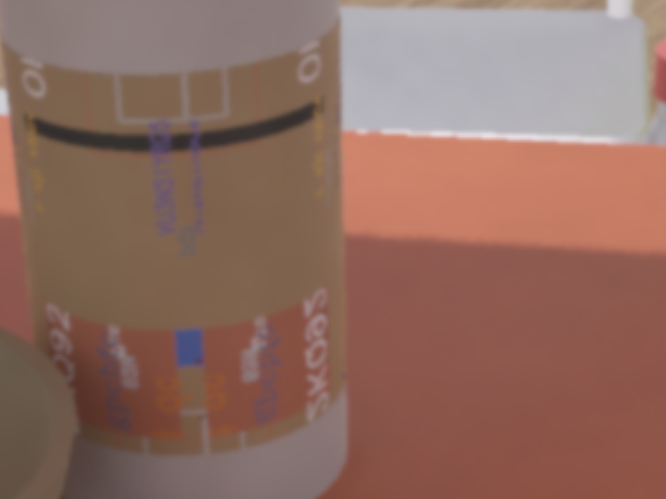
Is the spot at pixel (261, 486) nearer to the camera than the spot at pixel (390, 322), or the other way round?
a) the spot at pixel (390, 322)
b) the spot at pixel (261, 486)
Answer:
b
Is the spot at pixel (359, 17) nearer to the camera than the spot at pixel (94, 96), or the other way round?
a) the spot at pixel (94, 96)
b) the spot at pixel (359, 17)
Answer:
a
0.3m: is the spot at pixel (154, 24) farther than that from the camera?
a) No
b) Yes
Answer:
a
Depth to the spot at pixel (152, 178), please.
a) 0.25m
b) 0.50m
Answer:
a
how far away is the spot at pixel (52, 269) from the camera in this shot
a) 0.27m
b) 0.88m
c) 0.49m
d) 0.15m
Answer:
a
